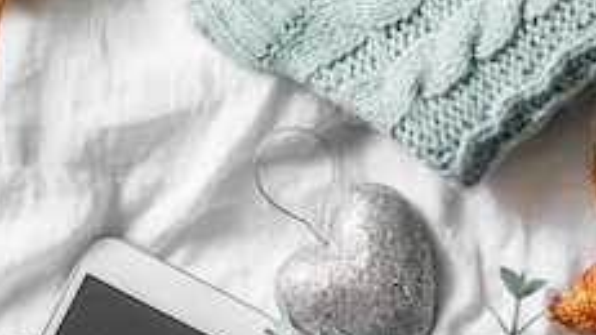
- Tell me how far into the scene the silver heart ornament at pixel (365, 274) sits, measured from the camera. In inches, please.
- about 30.7 inches
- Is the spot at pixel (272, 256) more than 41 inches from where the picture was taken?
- no
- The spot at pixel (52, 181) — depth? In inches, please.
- about 31.6 inches
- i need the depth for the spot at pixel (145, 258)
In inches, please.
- about 31.4 inches
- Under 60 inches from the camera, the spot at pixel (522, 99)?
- yes
